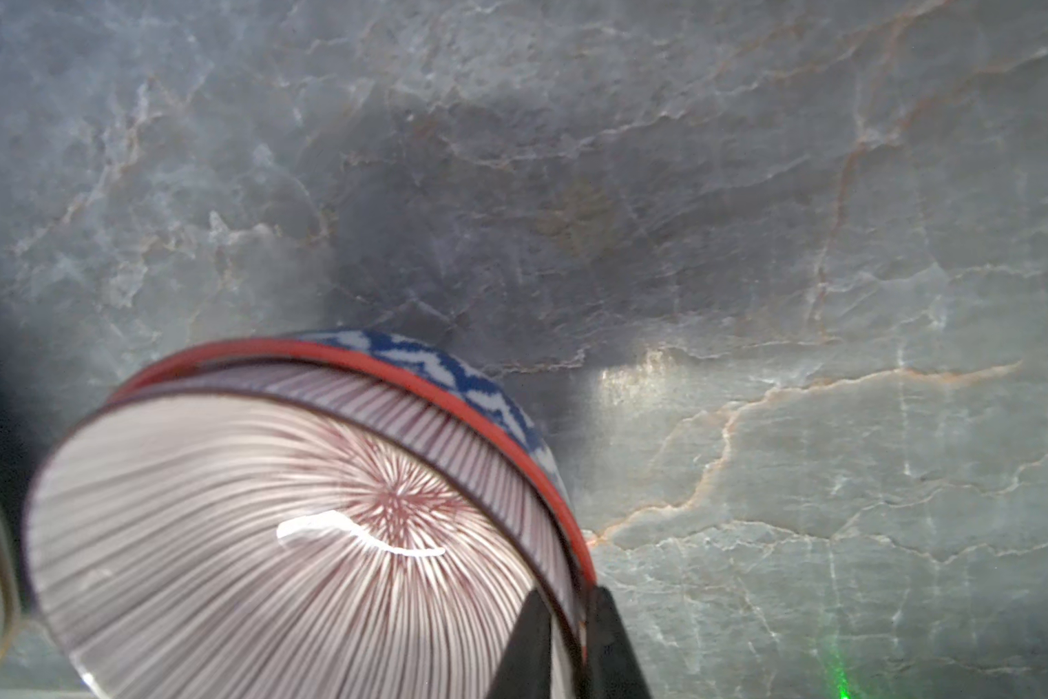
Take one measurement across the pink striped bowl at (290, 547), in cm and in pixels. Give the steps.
Real size ~ 11.2 cm
Edge pixels: (29, 568), (581, 568)
Size in pixels = 581 - 29 = 552 px
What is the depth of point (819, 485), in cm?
15.1
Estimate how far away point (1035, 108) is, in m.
0.108
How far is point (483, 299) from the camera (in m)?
0.136
